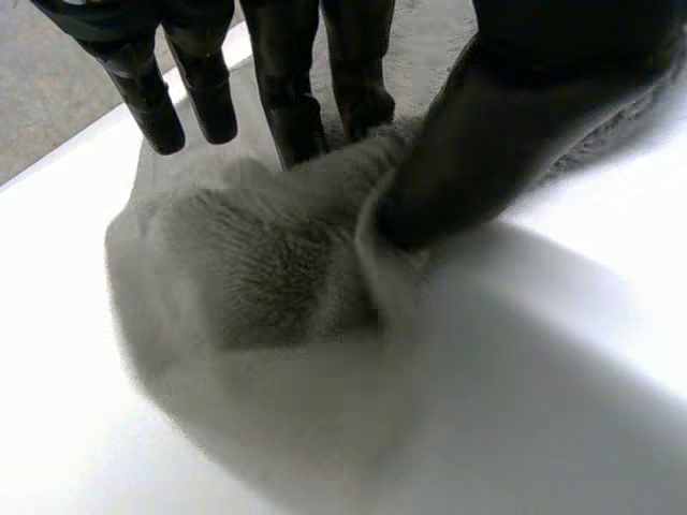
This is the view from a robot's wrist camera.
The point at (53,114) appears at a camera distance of 0.583 meters.
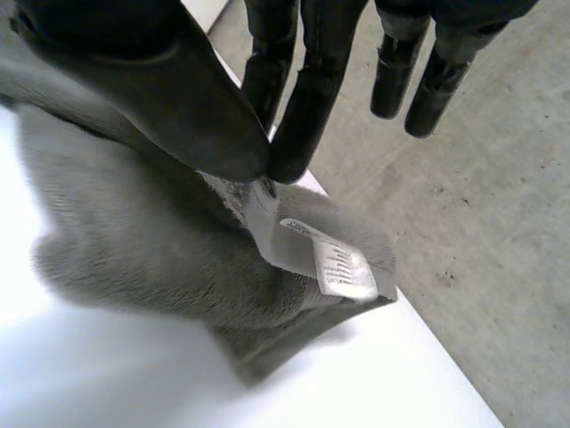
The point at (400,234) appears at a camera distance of 0.585 meters.
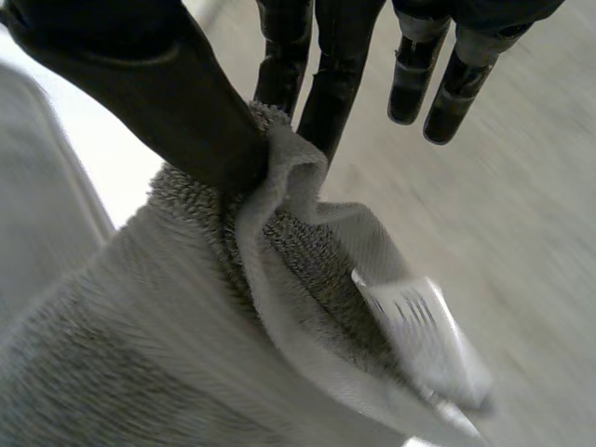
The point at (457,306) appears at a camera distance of 0.574 meters.
